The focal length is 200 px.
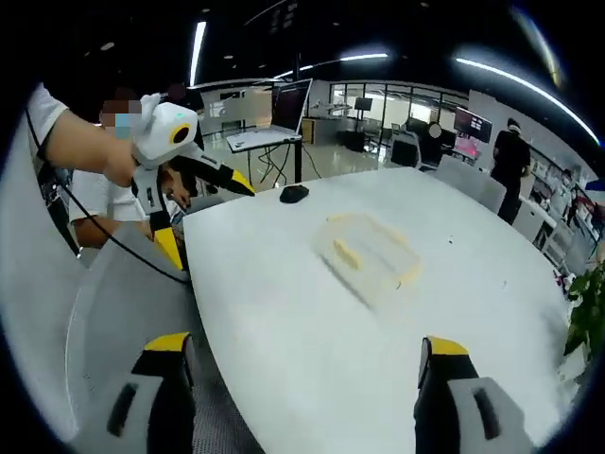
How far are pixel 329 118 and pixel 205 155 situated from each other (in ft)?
17.448

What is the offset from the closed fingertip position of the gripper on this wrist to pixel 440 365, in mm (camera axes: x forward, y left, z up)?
(-64, -54, -4)

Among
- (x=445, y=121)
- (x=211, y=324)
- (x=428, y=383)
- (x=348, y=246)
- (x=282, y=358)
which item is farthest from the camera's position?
(x=445, y=121)

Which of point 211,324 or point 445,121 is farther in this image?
point 445,121

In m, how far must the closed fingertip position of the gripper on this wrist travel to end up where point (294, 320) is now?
0.167

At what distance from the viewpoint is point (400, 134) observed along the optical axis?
3094 millimetres

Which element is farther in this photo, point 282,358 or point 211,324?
point 211,324

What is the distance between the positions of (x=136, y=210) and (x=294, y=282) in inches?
10.50

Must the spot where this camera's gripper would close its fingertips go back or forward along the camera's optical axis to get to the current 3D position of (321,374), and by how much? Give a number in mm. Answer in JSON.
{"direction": "forward", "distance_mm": 86}

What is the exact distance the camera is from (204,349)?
0.239 meters

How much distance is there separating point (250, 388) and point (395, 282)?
295mm

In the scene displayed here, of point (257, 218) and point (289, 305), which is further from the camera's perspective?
point (257, 218)

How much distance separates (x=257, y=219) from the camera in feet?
1.622

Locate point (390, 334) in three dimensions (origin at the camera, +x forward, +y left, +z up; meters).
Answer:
(0.254, -0.130, -0.140)

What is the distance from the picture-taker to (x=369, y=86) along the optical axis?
4208 millimetres

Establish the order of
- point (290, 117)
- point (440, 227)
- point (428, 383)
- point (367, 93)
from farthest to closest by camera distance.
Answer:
1. point (367, 93)
2. point (290, 117)
3. point (440, 227)
4. point (428, 383)

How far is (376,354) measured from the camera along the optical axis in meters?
0.231

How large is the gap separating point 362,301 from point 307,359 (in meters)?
0.132

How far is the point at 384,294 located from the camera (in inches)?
12.36

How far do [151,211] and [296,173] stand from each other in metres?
0.890

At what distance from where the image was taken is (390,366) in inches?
8.40

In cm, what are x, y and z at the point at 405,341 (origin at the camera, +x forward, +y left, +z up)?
(24.1, -15.1, -15.1)

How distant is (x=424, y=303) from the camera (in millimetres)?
293

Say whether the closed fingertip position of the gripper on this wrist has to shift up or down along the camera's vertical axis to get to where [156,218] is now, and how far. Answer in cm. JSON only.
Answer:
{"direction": "up", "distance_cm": 7.9}

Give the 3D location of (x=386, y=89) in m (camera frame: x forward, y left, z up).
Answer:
(3.876, -2.223, 4.073)

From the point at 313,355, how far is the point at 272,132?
2.864ft

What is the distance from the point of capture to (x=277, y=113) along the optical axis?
0.841 m
